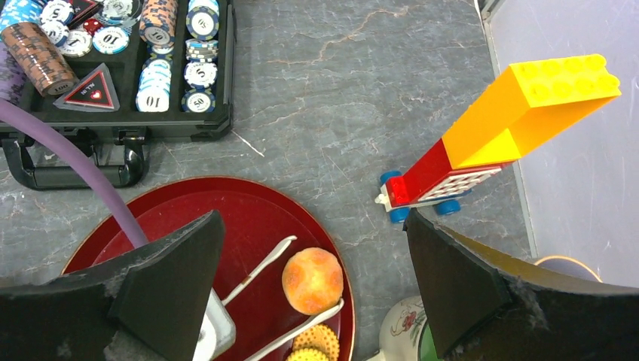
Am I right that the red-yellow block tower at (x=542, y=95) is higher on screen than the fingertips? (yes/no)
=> Yes.
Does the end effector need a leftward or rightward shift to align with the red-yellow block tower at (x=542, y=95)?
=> Pretty sure it's right.
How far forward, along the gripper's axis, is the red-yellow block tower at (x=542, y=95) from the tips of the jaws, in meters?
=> I'd say 0.077 meters.
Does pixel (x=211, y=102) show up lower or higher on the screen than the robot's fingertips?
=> Pixel (x=211, y=102) is higher in the picture.
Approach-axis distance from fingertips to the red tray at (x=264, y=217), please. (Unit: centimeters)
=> About 12.8 centimeters, forward only.
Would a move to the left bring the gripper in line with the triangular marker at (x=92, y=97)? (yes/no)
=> Yes
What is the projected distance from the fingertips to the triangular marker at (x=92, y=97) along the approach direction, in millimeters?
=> About 223 millimeters along the axis.
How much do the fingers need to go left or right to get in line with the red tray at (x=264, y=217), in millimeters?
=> 61 millimeters to the left, roughly.
